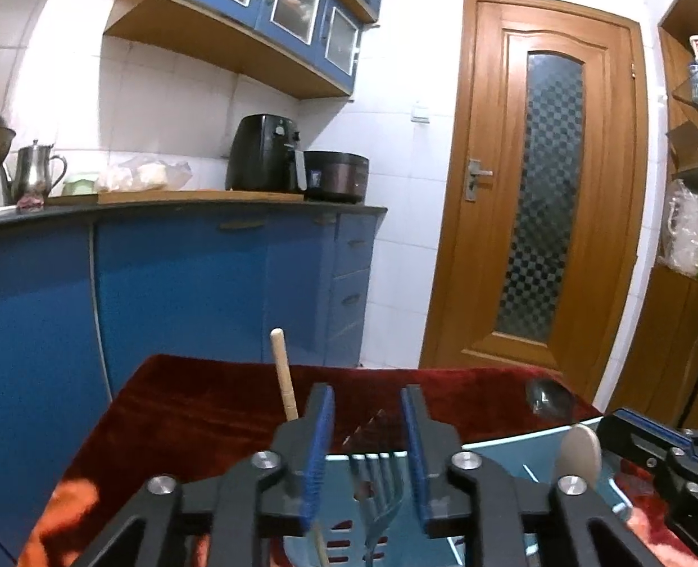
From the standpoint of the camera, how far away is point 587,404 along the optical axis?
0.35 m

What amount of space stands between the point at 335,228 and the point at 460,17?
46.57 inches

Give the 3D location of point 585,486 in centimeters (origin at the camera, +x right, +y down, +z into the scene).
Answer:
(5.6, 4.8, 5.8)

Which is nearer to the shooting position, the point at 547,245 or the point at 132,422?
the point at 132,422

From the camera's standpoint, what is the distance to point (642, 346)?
3.071 ft

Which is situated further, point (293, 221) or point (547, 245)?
point (547, 245)

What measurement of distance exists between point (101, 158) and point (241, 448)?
3.262 feet

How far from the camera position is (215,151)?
48.14 inches

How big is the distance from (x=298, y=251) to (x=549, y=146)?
109.1 centimetres

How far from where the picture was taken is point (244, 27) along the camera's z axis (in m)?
0.80

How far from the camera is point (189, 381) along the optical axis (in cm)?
35.3

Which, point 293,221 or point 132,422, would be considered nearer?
point 132,422

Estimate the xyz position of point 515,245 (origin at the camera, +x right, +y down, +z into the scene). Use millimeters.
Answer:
(685, -164, 1320)

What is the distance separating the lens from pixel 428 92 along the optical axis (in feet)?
4.42

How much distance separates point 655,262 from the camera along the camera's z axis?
0.94 metres

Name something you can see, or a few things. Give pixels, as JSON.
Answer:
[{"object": "wooden stick", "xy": [283, 375]}, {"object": "fork", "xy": [377, 487]}]

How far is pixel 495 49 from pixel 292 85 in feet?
2.99

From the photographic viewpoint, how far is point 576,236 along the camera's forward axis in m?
1.19
